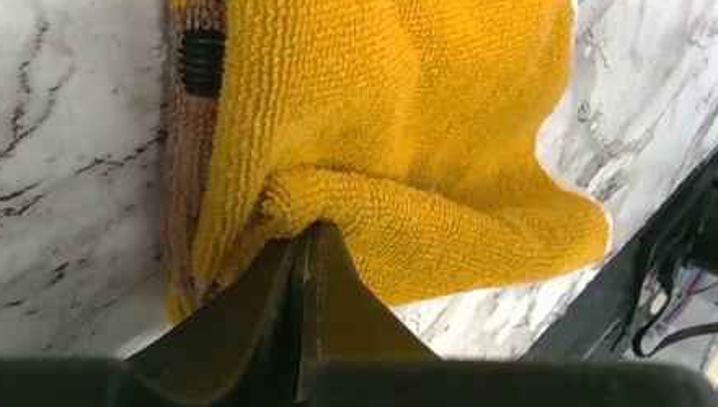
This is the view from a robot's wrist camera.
### Distance to the surface at (x=428, y=90) exceeds distance to the surface at (x=167, y=107) by how much?
(a) 1.2 inches (b) 2.7 inches (c) 12.9 inches (d) 5.9 inches
(a) 1.2 inches

### Is the surface at (x=695, y=301) more than 29 inches from where the picture was taken?
(a) No (b) Yes
(a) No

### What depth would a depth sensor at the camera report for the surface at (x=36, y=314)?
(a) 1.7 inches (b) 2.4 inches (c) 3.3 inches (d) 4.7 inches
(d) 4.7 inches

